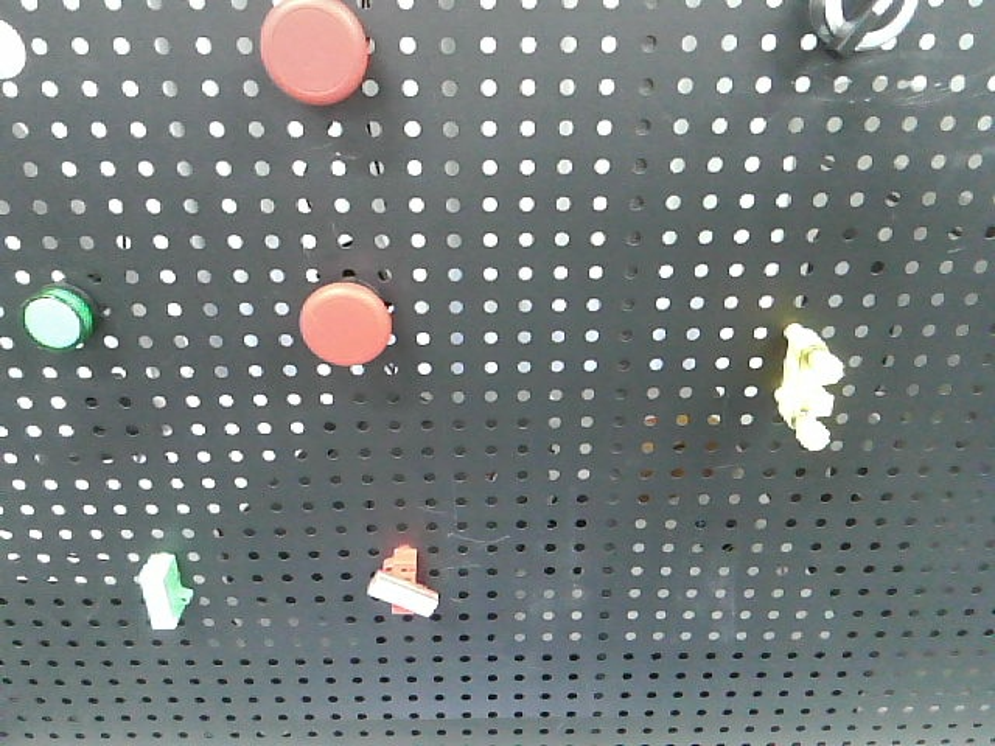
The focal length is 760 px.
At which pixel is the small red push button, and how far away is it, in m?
(344, 324), 0.326 m
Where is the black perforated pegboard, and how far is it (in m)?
(569, 372), 0.367 m
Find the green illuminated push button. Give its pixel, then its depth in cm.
(58, 317), 33.3 cm
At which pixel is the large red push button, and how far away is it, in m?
(317, 53), 0.280 m
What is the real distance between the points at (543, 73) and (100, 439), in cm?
27.1
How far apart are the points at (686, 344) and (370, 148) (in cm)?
16.8
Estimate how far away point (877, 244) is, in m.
0.342
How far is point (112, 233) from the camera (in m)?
0.330
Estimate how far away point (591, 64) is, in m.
0.306
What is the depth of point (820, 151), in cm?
32.3
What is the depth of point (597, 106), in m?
0.313
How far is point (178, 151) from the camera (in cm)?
31.8
